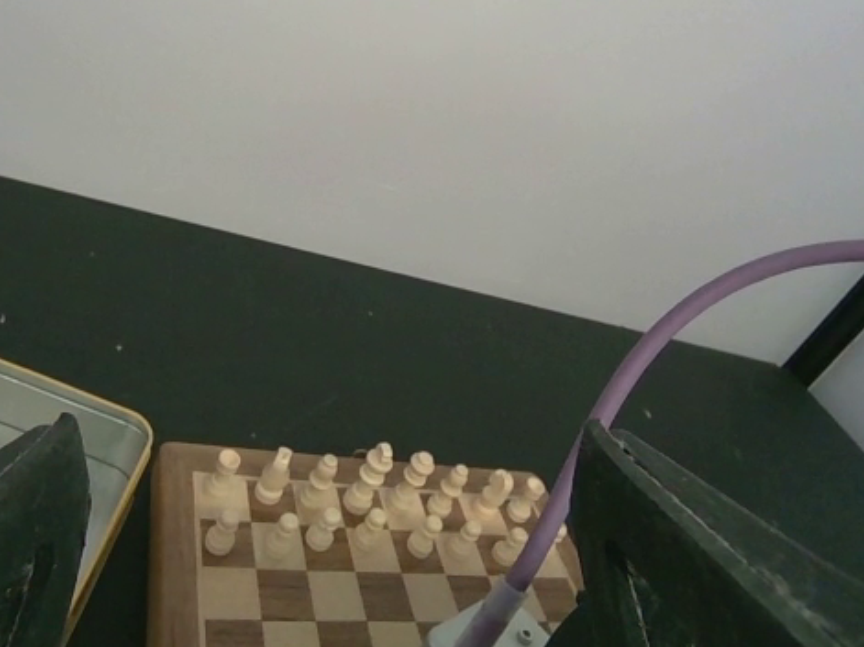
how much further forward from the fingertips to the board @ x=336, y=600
19.7 centimetres
